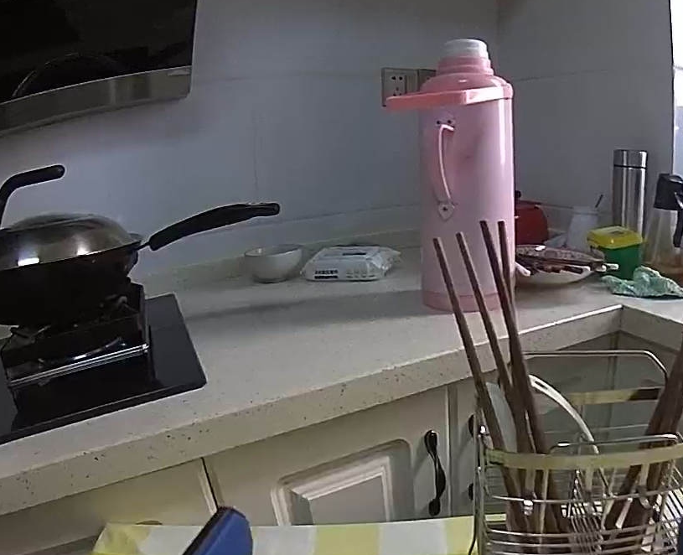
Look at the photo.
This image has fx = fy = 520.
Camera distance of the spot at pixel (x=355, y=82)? 1081 mm
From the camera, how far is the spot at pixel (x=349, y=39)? 1054 mm
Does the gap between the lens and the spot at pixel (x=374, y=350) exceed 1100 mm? No
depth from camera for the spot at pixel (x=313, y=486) 549 mm
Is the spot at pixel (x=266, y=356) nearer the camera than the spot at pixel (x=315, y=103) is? Yes
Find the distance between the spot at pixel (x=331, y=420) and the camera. 536 mm
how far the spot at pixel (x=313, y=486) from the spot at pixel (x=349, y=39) 906 mm
